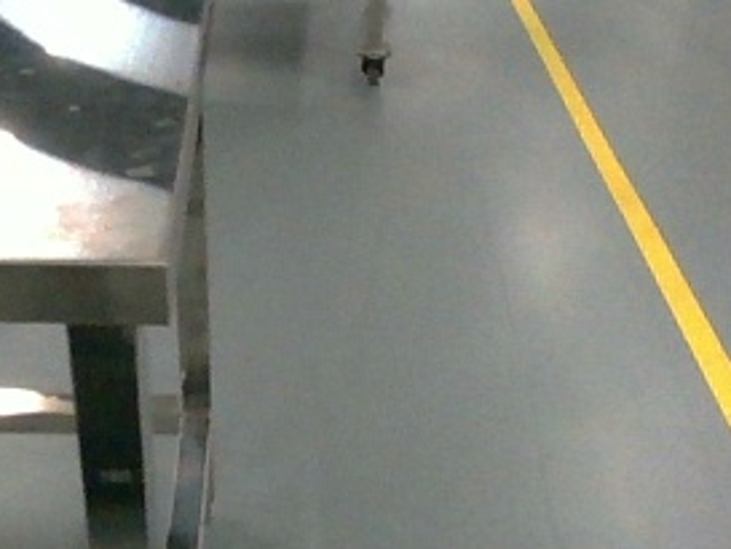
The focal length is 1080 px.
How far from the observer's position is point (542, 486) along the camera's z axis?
1563 millimetres

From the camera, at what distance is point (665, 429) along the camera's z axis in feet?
5.558

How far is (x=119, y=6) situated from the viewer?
862mm

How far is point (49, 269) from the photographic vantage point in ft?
1.695

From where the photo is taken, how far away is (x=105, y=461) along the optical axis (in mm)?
594

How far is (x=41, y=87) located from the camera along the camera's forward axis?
0.714 metres

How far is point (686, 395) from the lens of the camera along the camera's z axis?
1.773 meters

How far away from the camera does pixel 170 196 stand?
582mm

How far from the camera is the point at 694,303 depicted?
2.011m
